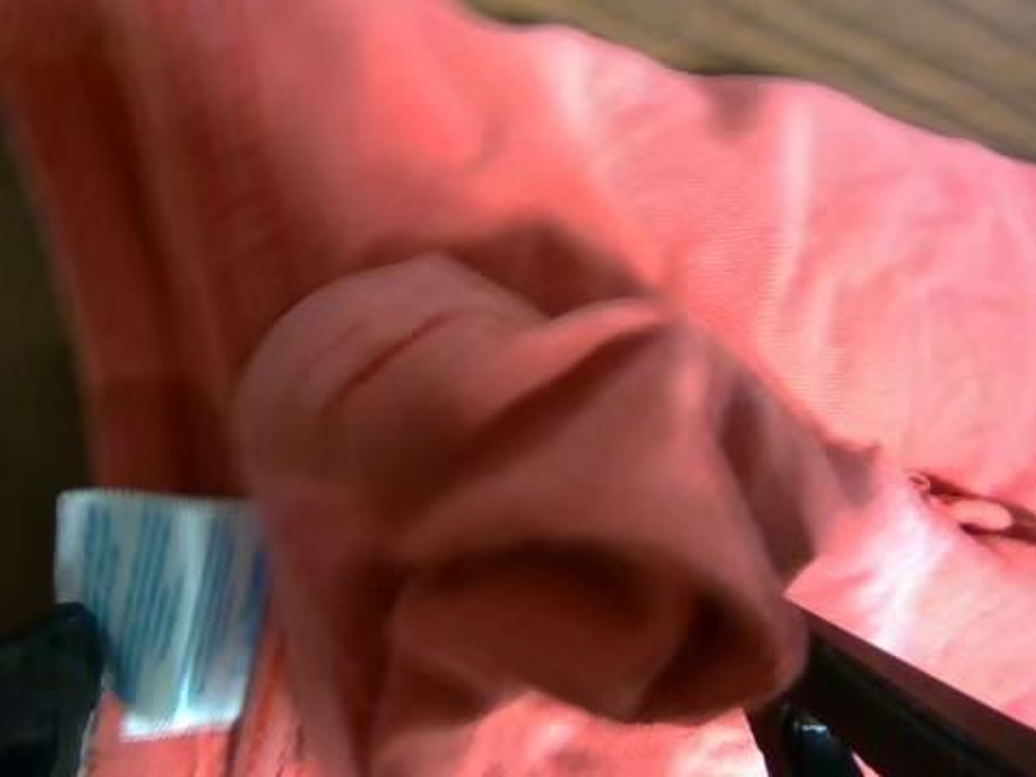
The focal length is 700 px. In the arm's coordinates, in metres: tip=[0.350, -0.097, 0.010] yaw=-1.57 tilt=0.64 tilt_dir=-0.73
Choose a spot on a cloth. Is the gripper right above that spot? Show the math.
Cloth: pixel (275, 147)
Going straight down, the gripper lands at: (354, 598)
Gap right in the picture ≈ -0.016 m
Gap up in the picture ≈ 0.068 m
Picture right, in the arm's axes = (cos(yaw), sin(yaw)) = (cos(-1.57), sin(-1.57)) = (0.001, -1.000)
Picture up, in the arm's axes = (-sin(yaw), cos(yaw)) = (1.000, 0.001)
Move = gap right × picture right + gap up × picture up = -0.016 × (0.001, -1.000) + 0.068 × (1.000, 0.001) = (0.068, 0.016) m
Goal = tip + move = (0.350, -0.097) + (0.068, 0.016) = (0.418, -0.081) m
Distance to move = √(0.068² + 0.016²) = 0.070 m
Lined up (within 0.02 m)? 0.070 ≥ 0.02, so no
